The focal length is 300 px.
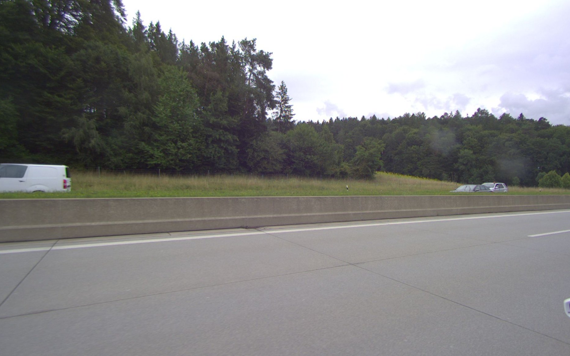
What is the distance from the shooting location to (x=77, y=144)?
3398 centimetres

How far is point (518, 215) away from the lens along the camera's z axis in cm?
1439

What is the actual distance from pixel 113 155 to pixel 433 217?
114 feet

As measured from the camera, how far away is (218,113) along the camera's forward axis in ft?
139

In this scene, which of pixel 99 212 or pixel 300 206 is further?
pixel 300 206

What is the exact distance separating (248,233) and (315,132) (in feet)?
145

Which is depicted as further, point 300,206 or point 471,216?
point 471,216

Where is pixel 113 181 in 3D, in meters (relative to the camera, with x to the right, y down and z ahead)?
(-8.57, 0.16, 15.10)

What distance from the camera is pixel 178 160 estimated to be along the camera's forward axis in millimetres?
38235

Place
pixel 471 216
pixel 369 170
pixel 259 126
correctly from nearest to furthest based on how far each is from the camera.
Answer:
pixel 471 216, pixel 259 126, pixel 369 170

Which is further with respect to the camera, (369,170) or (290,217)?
(369,170)

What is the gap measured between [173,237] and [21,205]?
3.59m

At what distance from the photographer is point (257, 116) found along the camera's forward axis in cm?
4946

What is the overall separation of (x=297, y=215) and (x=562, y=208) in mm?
18963

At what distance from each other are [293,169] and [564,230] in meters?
41.4

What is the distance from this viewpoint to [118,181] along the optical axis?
50.1 feet

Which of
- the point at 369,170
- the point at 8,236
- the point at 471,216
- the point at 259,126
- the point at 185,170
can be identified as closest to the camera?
the point at 8,236

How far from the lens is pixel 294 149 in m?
48.1

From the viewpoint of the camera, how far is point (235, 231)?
870 centimetres

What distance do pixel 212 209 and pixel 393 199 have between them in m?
8.25

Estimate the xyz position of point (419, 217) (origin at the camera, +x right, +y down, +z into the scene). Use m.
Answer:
(5.65, 1.59, 12.64)

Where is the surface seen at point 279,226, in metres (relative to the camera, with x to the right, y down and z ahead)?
(-0.16, 1.47, 9.51)

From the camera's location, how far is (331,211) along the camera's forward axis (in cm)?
1176
